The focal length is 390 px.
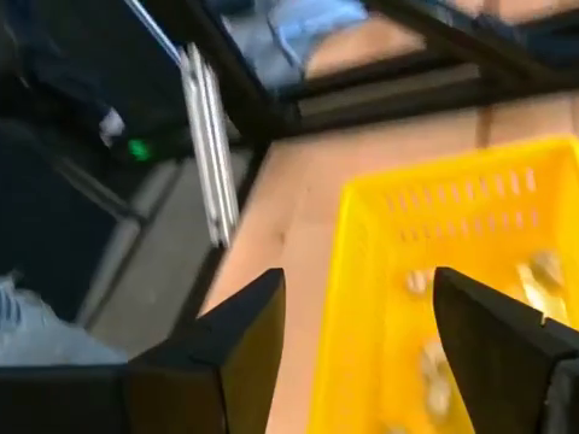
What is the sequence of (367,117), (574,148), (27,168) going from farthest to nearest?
(27,168) → (367,117) → (574,148)

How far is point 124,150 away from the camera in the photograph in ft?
1.628

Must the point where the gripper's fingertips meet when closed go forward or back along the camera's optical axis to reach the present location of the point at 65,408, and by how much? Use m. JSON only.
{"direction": "back", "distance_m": 0.070}

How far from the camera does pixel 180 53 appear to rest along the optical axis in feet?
1.033

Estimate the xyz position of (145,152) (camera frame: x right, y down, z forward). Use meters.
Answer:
(-0.170, -0.077, 0.484)

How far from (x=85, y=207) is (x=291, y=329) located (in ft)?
6.577

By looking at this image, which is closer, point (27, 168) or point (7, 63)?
point (7, 63)

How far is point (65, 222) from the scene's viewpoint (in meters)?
1.918

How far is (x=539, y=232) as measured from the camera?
186mm

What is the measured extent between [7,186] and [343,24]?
179.2 centimetres

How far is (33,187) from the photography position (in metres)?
1.814

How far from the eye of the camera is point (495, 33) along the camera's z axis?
230mm

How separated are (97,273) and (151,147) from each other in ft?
5.804

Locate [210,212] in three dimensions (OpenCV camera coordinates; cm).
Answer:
(-6.4, -0.4, 33.2)

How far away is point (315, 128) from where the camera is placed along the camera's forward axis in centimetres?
34.3

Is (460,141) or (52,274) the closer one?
(460,141)

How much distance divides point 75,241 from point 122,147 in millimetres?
1675

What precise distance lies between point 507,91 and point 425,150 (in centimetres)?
6.7

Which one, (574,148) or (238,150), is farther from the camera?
(238,150)

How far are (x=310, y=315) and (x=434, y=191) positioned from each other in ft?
0.350

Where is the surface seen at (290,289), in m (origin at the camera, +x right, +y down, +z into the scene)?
(0.001, 0.049, 0.262)

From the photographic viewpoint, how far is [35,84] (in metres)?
0.418

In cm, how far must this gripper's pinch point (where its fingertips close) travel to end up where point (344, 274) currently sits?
7.9

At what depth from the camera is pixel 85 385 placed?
0.120 feet

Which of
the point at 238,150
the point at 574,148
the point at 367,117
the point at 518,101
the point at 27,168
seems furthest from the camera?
the point at 27,168

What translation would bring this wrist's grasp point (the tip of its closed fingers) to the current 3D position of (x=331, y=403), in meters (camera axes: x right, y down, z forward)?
(-0.005, 0.056, 0.046)

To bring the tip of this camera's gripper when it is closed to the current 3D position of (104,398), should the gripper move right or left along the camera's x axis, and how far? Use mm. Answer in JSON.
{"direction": "left", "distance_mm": 38}
